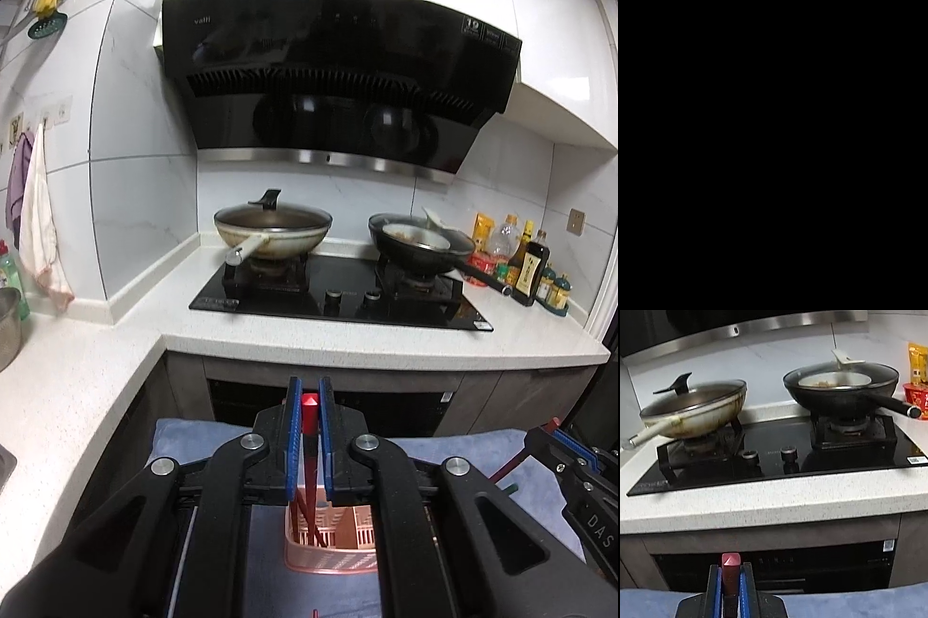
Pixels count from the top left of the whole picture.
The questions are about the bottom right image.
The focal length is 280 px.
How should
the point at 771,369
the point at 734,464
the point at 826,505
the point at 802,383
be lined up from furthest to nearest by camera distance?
the point at 771,369 → the point at 802,383 → the point at 734,464 → the point at 826,505

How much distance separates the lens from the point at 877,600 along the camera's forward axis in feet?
1.227

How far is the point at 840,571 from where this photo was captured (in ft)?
2.067

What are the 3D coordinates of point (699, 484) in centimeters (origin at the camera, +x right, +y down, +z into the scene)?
(-17.9, 4.7, 66.8)

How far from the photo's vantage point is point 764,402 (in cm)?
106.4

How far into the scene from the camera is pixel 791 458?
670 millimetres

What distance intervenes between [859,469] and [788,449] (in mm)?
171

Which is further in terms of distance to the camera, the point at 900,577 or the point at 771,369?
the point at 771,369

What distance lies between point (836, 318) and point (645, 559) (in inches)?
37.08

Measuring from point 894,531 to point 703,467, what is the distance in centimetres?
50.8

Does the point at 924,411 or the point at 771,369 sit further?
the point at 771,369

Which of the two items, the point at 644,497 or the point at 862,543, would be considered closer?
the point at 862,543

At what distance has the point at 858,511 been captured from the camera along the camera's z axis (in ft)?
1.757

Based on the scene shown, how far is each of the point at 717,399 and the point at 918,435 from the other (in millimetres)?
571

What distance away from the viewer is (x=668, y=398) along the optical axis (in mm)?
780

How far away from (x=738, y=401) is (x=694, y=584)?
509mm

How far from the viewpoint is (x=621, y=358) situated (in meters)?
0.973

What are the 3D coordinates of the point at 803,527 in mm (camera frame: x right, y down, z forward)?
(61, 127, 573)

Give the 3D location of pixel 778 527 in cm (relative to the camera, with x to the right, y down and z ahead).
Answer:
(1.0, 12.8, 57.4)

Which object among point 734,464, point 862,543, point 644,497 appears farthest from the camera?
point 734,464

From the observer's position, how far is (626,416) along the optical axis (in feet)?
3.230

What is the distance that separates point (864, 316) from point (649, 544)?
0.961 meters

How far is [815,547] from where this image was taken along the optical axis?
1.974ft
